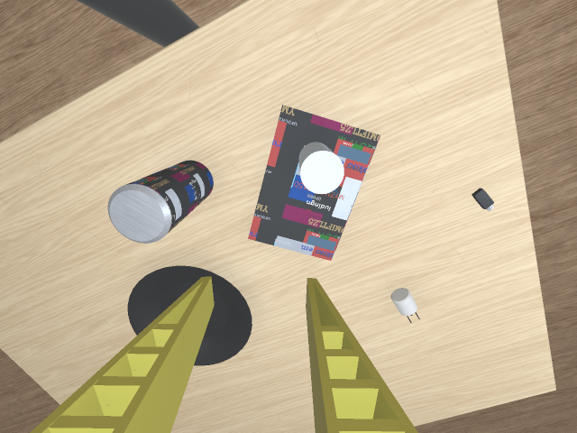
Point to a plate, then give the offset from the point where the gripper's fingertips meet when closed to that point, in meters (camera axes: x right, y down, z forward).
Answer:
(223,320), offset (-0.092, 0.135, 0.319)

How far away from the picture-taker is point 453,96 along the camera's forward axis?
306 mm

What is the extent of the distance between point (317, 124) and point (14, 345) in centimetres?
61.1

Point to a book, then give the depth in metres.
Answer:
[299,207], 0.345 metres

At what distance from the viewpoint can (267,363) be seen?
1.492ft

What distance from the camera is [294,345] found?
0.440m

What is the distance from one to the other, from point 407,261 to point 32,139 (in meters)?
0.516

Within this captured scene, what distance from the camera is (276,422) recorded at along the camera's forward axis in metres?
0.507

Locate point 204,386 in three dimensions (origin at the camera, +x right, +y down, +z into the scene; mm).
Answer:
(-151, 304, 478)

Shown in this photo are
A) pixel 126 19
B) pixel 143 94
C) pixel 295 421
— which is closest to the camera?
pixel 143 94

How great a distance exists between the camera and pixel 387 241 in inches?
14.61

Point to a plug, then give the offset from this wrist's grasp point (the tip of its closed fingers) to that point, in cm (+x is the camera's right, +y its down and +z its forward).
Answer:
[483,199], offset (26.0, -5.0, 24.0)

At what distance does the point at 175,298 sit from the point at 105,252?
11.9cm

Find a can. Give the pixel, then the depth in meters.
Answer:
(159, 201), 0.217 meters

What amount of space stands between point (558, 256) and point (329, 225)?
174.8 cm

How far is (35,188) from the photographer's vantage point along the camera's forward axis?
1.164 feet

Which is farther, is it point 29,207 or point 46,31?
point 46,31

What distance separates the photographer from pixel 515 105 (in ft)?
3.823

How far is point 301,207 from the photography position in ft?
1.131

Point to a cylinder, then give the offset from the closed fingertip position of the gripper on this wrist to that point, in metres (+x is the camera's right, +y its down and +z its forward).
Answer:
(320,168), offset (0.040, -0.072, 0.140)

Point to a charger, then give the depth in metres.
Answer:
(404, 302), 0.372 metres

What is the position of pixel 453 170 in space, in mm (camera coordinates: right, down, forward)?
(208, -57, 335)

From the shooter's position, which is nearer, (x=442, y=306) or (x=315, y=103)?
(x=315, y=103)
